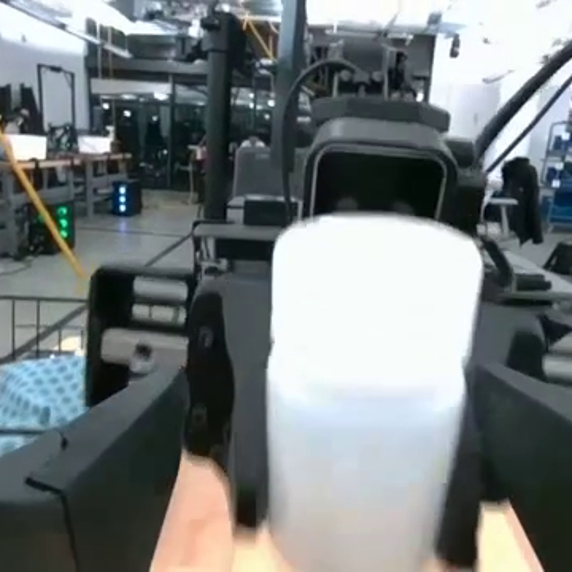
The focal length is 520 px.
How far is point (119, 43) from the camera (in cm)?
541.7
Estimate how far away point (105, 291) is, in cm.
17.9
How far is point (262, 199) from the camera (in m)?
1.037
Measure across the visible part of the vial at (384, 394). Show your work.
Real size ≈ 3.4 cm
Edge pixels: (266, 387), (464, 400)
Size in the image = sqrt((464 - 266)^2 + (400 - 387)^2) = 198 px
